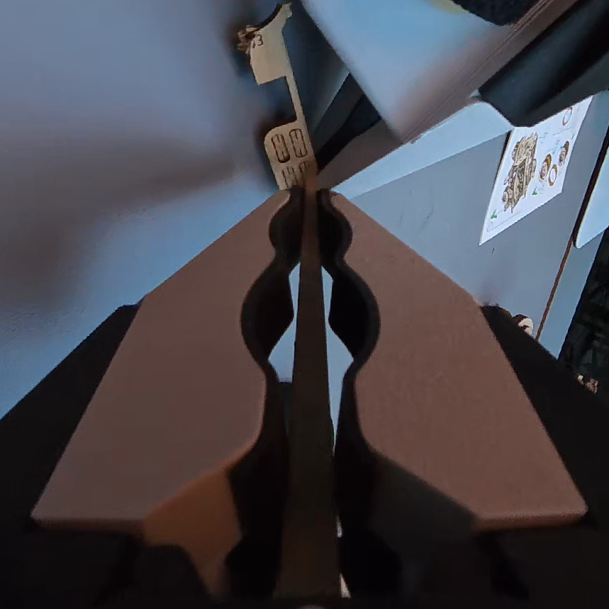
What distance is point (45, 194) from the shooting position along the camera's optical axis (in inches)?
4.42

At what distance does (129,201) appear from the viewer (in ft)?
0.420

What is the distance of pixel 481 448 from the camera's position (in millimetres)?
74

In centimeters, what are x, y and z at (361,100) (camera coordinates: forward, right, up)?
(14.9, 1.6, 5.7)

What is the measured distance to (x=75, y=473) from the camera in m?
0.072

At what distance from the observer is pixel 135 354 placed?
0.088 meters

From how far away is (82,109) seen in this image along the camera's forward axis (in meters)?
0.110

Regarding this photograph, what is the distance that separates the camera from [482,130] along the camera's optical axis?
127mm

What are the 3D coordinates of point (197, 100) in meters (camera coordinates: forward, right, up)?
(0.130, -0.025, 0.049)

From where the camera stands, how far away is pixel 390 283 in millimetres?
101

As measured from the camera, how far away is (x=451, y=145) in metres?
0.132

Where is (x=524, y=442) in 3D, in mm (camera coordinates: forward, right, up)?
(74, 28, -17)
